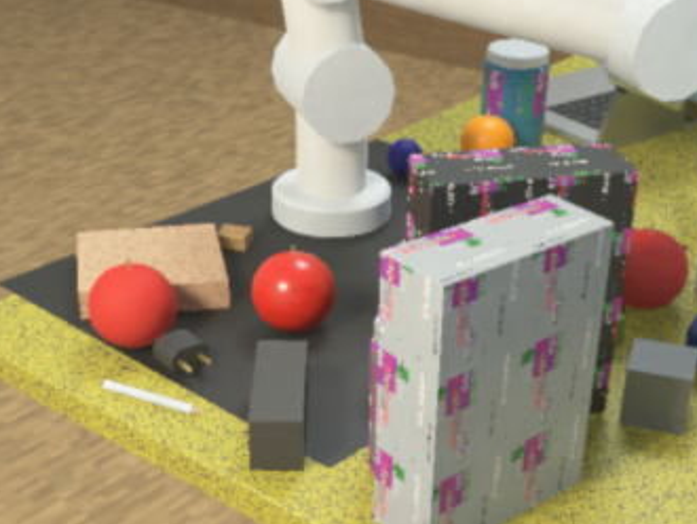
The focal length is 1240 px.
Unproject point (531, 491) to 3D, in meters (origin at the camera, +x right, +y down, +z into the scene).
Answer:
(0.133, 0.166, 0.886)

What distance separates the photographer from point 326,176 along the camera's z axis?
130.0 centimetres

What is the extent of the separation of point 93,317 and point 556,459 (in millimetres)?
424

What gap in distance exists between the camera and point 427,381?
0.782 meters

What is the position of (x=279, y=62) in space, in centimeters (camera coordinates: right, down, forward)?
(-7.0, -20.2, 130.0)

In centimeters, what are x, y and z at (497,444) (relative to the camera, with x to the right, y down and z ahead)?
(10.2, 12.5, 83.8)

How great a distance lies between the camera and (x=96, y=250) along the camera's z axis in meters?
1.205

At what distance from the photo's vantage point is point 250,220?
1343mm

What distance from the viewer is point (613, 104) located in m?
1.492

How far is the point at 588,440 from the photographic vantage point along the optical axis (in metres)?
0.975

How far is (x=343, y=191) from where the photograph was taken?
130.9cm

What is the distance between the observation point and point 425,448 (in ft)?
2.635

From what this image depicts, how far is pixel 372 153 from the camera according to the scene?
1524 millimetres
